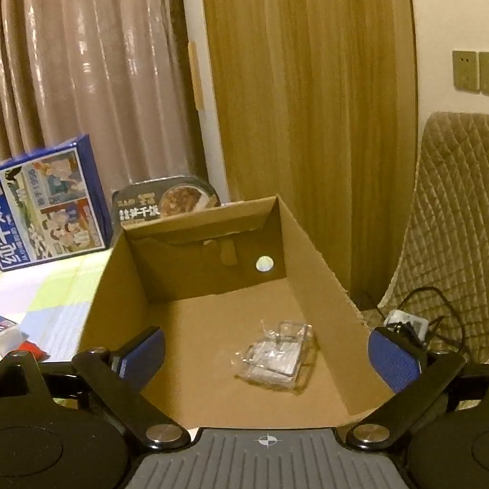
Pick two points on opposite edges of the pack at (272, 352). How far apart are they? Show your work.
Physical size ≈ 7.5 cm
Opposite edges: (246, 348), (314, 360)
Apparent size = √((314 − 246)² + (360 − 348)²) = 69 px
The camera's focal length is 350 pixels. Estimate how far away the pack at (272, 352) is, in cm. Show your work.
Distance = focal length × physical size ÷ apparent size = 350 × 7.5 ÷ 69 = 38.0 cm
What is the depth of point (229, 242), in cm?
46.0
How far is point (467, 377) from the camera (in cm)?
7.3
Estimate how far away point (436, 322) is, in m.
0.726
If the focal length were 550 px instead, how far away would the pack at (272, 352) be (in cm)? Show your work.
Distance = focal length × physical size ÷ apparent size = 550 × 7.5 ÷ 69 = 59.8 cm
